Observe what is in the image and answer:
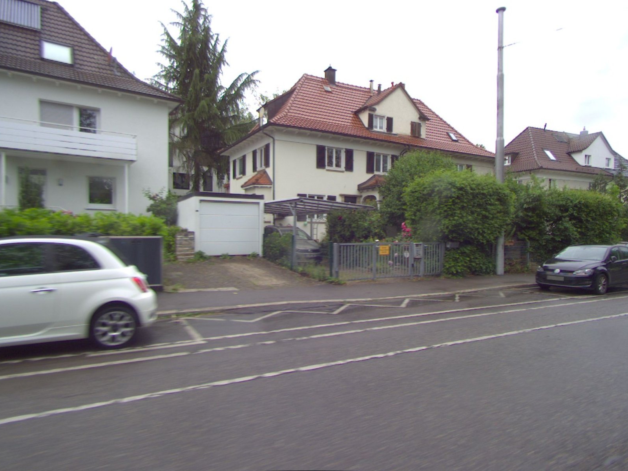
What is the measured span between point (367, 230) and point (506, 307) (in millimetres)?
7103

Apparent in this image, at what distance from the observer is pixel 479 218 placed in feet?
46.1

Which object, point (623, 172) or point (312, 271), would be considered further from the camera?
point (623, 172)

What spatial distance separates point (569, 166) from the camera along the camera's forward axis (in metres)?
34.4

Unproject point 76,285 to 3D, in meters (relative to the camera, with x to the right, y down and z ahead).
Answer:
(-3.12, 0.63, 5.05)

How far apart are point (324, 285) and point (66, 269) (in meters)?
6.96

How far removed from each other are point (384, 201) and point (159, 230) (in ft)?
43.7

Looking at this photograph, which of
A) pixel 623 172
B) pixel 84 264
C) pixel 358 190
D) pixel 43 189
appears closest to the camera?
pixel 84 264

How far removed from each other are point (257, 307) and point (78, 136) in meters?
11.7

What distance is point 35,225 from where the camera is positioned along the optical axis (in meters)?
7.99

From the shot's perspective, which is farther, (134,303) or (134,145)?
(134,145)

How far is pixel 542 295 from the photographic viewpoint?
11893 millimetres

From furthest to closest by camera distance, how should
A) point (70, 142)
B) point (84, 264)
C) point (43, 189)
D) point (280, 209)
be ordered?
1. point (280, 209)
2. point (43, 189)
3. point (70, 142)
4. point (84, 264)

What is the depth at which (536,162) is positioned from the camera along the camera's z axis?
1290 inches

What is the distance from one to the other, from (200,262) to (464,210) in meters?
9.45

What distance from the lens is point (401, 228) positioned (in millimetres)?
20814

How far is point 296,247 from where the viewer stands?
43.5ft

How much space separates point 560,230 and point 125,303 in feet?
57.4

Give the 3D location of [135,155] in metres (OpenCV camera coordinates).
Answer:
(-8.05, -3.47, 17.38)

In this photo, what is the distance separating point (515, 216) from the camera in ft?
53.7

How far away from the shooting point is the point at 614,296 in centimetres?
1042

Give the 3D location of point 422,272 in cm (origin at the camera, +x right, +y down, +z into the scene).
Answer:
(398, 133, 1424)

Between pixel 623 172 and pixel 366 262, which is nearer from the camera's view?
pixel 366 262
